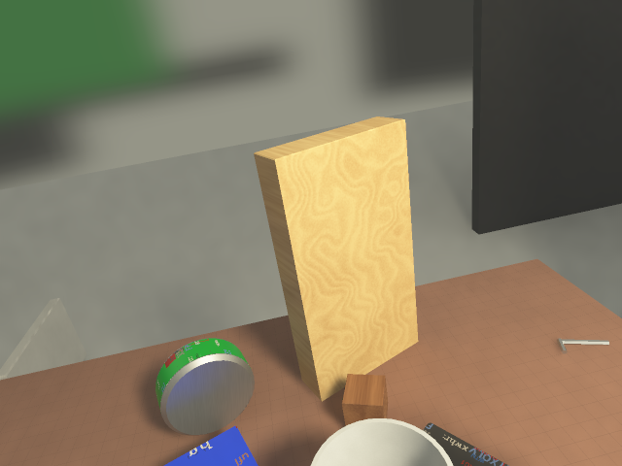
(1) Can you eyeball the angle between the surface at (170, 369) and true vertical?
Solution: roughly 57°
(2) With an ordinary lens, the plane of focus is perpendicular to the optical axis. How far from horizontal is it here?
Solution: roughly 65°
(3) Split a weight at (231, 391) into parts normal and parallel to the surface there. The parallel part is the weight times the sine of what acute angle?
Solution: roughly 90°
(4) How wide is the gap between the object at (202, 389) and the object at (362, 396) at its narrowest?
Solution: roughly 86 millimetres
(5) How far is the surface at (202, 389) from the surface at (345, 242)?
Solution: roughly 180 millimetres
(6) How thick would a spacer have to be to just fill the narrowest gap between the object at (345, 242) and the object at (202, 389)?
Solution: roughly 48 millimetres
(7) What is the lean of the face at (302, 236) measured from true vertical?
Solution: roughly 0°
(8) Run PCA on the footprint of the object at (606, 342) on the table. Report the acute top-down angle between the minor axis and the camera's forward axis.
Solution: roughly 12°
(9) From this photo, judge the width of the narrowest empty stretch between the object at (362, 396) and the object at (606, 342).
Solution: roughly 181 millimetres
